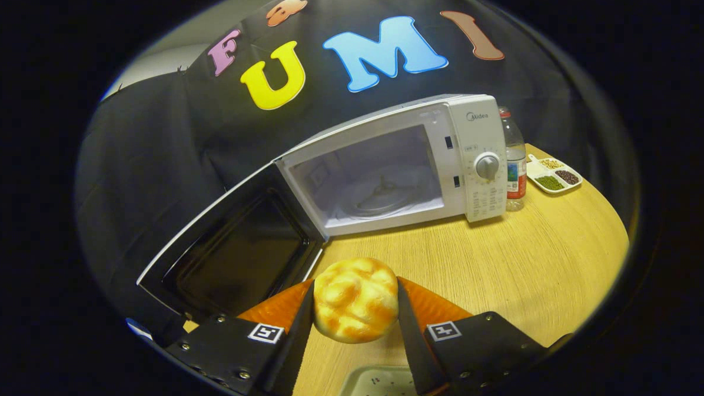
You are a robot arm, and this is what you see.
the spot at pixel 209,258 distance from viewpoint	19 cm.
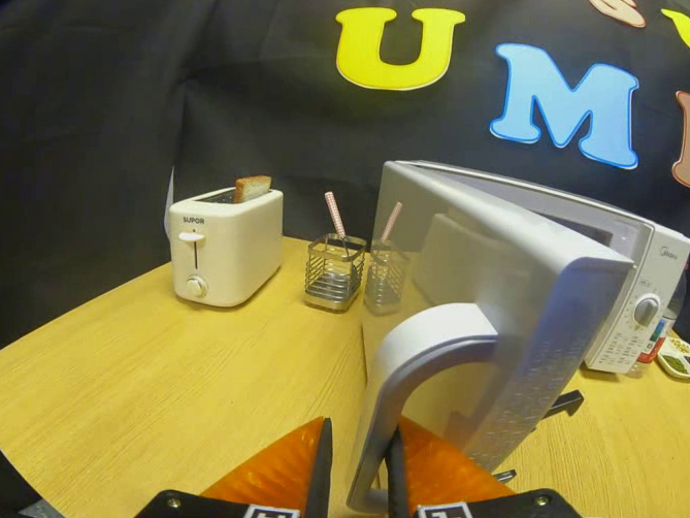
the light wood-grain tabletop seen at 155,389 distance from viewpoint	29 cm.
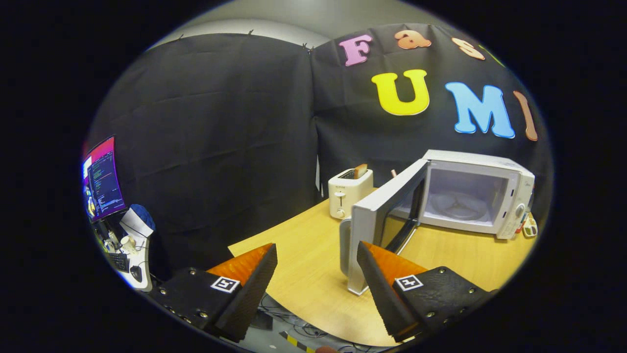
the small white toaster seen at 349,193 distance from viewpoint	51 cm.
